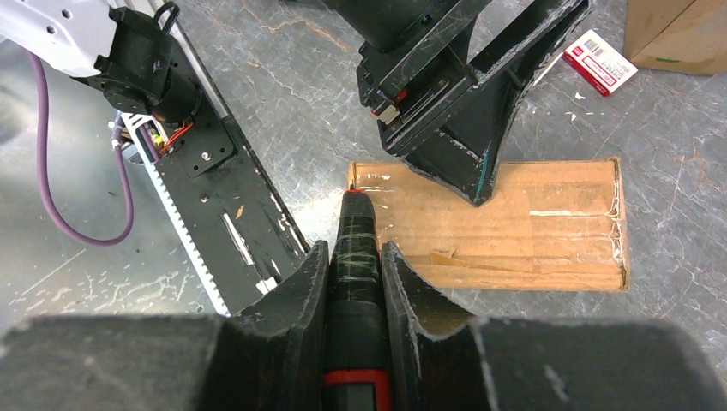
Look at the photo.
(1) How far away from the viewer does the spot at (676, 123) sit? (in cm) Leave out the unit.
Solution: 39.4
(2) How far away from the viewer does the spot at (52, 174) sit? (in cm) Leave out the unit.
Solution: 49.6
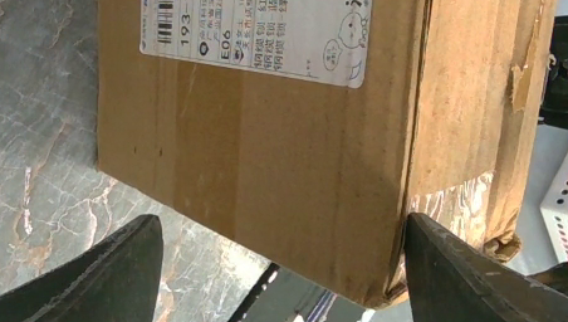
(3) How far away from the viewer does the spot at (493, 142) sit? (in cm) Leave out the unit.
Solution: 17.0
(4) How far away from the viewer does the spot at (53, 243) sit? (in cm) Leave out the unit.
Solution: 27.6
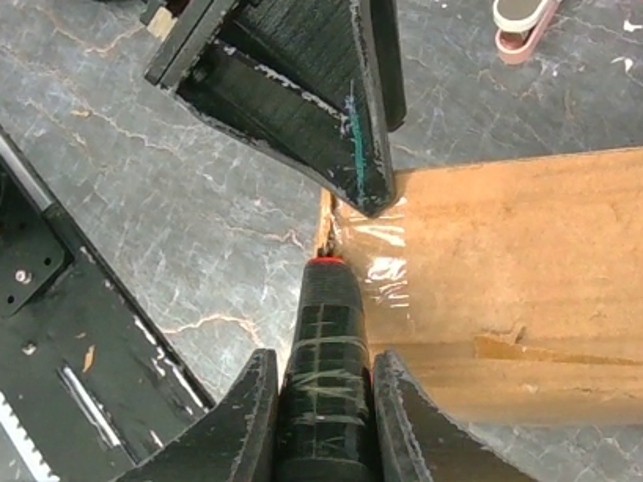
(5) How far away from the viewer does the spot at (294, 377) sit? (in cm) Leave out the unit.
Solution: 12.8
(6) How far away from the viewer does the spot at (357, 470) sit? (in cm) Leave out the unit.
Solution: 8.1
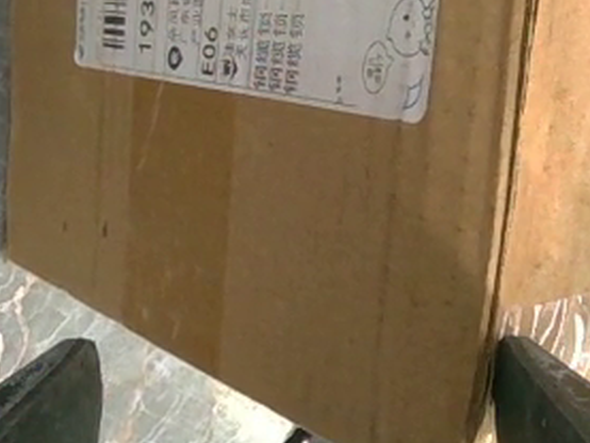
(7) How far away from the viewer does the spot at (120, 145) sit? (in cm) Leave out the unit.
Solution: 21.9
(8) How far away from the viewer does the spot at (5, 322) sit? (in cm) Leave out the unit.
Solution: 29.4
